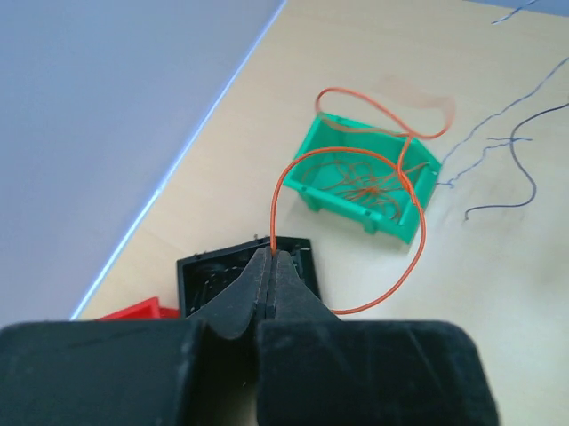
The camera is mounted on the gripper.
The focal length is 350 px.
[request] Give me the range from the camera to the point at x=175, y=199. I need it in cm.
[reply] 59.9 centimeters
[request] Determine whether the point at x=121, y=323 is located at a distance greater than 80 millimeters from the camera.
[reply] no
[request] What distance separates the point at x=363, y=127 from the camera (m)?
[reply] 0.463 meters
